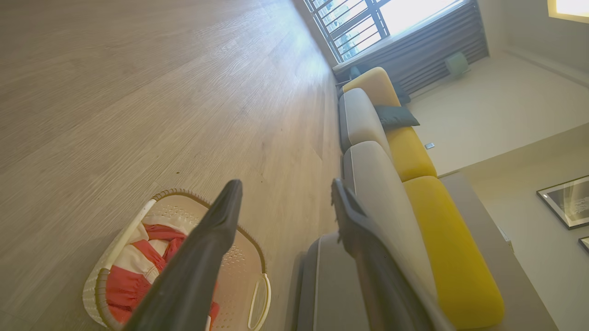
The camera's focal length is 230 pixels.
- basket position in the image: (248, 267)
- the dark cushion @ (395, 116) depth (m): 2.8
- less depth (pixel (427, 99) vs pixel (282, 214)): pixel (282, 214)
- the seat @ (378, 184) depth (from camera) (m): 1.5
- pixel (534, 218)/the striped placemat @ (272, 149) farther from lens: Can't see any striped placemat.
